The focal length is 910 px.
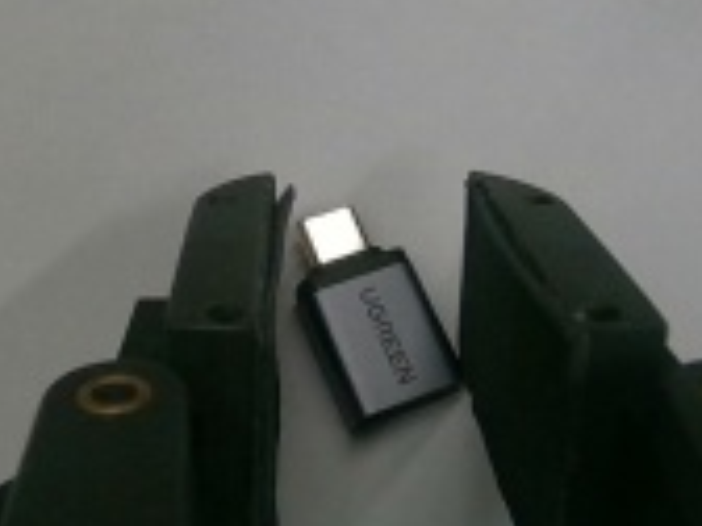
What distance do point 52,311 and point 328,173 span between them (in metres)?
0.04

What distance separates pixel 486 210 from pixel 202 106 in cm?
4.9

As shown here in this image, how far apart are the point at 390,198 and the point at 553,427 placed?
0.172 ft

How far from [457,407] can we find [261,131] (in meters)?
0.04

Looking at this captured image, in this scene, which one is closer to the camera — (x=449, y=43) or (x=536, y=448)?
(x=536, y=448)

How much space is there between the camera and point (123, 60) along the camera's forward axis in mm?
125

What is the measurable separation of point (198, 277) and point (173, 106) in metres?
0.05

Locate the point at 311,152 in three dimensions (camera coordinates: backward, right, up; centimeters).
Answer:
(-12.4, -0.6, 1.5)

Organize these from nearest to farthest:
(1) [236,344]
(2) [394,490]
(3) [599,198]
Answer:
(1) [236,344] < (2) [394,490] < (3) [599,198]

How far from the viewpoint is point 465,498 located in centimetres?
10.9

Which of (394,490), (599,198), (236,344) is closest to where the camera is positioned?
(236,344)

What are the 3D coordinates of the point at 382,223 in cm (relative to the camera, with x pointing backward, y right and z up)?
(-12.2, 0.4, 0.5)

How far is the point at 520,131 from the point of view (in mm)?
131

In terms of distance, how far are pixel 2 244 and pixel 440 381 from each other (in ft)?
0.19

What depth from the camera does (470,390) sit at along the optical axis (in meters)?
0.11

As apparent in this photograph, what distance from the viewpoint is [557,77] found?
5.35 inches

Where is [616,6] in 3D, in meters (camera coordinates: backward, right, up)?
(-0.144, 0.041, 0.041)

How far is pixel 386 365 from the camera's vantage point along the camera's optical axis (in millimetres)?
109

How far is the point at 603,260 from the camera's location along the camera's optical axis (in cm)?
8.2

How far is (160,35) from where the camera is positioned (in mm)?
127

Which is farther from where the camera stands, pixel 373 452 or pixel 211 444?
pixel 373 452

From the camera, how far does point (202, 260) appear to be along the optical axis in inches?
3.12

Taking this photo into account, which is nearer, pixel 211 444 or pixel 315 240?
pixel 211 444
